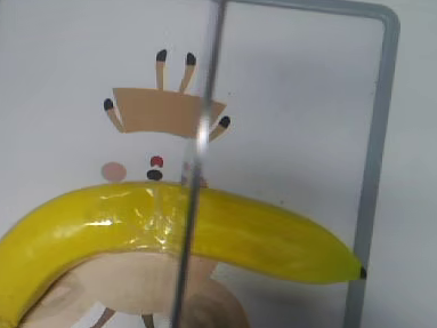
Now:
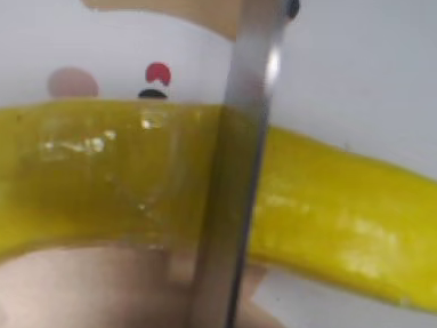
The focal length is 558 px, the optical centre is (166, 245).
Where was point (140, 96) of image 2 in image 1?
[148, 174]
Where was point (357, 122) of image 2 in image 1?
[261, 177]
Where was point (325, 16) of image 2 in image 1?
[239, 125]
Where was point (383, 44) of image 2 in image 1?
[272, 135]
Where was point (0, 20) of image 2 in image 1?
[79, 143]
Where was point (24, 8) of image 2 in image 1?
[90, 137]
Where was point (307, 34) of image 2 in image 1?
[230, 135]
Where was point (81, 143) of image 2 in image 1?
[113, 197]
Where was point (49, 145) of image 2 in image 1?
[99, 200]
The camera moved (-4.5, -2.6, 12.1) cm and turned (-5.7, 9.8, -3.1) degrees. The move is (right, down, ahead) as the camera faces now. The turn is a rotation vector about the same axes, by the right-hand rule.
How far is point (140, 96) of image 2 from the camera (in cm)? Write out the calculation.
Match in image 1: (148, 174)
Lens distortion: small
Without the rotation = (148, 174) rotated by (5.7, -9.8, 3.1) degrees = (55, 111)
Parallax in x = 55 - 140 = -85 px
Pixels from centre = 55 - 166 = -111 px
Depth = (focal length * move right - pixels from centre * move ahead) / parallax = (558 * (-4.5) - (-111) * 12.1) / (-85) = (-2511 - (-1343.1)) / (-85) = -1167.9 / (-85) = 13.7 cm
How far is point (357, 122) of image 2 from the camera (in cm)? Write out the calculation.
Match in image 1: (261, 177)
Lens distortion: small
Without the rotation = (261, 177) rotated by (5.7, -9.8, 3.1) degrees = (170, 124)
Parallax in x = 170 - 357 = -187 px
Pixels from centre = 170 - 166 = 4 px
Depth = (focal length * move right - pixels from centre * move ahead) / parallax = (558 * (-4.5) - 4 * 12.1) / (-187) = (-2511 - 48.4) / (-187) = -2559.4 / (-187) = 13.7 cm
